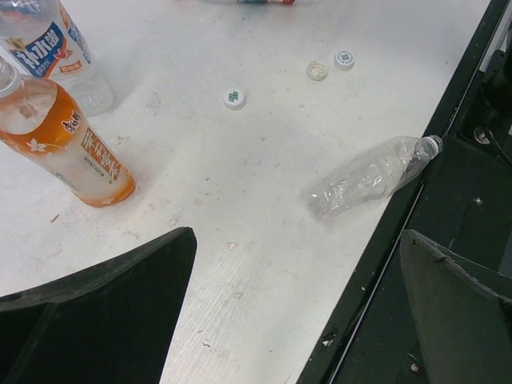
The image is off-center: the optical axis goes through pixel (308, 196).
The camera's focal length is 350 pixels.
In cm, what are the coordinates of the labelled bottle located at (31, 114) in a camera-aligned frame (x right, y down, z forward) whose origin is the gripper's fingertip point?
Answer: (-20.6, -8.0, 11.2)
the fingertips are the origin. camera axes are x right, y down, z forward. where is the blue label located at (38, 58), in cm?
Answer: (-27.4, -16.0, 20.3)
